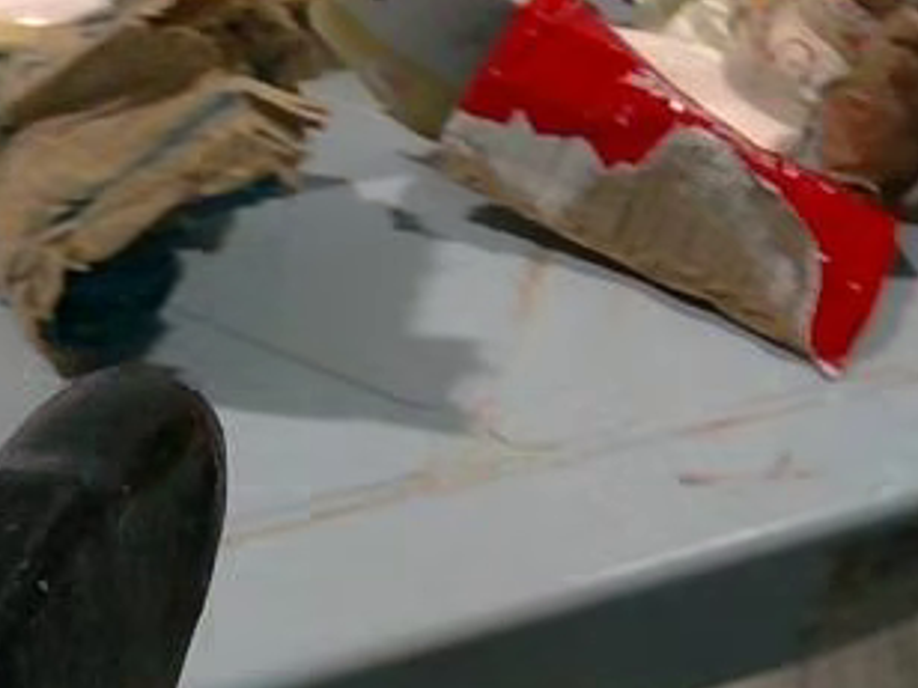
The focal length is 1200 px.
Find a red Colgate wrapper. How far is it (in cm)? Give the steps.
Position in the image: (570, 132)
Opposite edges: (485, 68), (879, 297)
Size in pixels = √((879 - 485)² + (297 - 68)²) = 456 px
Physical size ≈ 11.1 cm
Distance = focal length · physical size / size in pixels = 1200 · 11.1 / 456 = 29.2 cm
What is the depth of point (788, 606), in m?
0.244
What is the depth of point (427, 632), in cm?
19.9
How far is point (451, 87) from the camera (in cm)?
31.4
